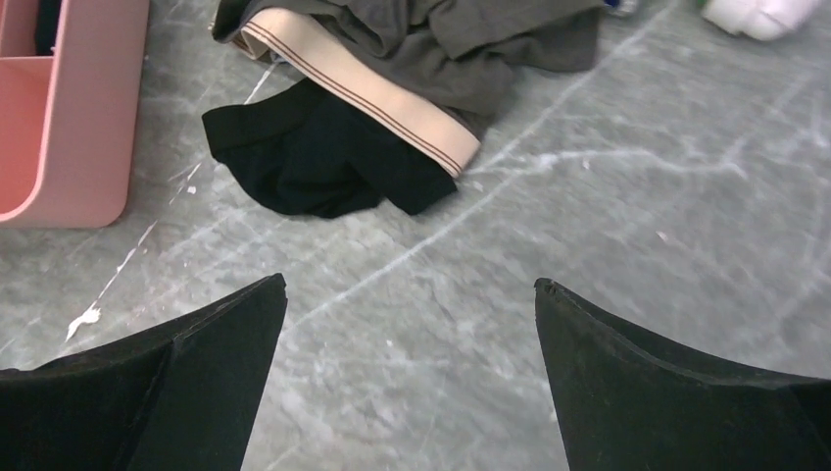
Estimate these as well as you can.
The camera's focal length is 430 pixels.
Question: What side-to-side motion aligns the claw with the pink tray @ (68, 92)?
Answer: Left 23.0 cm

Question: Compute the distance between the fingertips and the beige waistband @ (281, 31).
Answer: 22.7 cm

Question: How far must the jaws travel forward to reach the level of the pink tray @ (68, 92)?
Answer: 16.7 cm

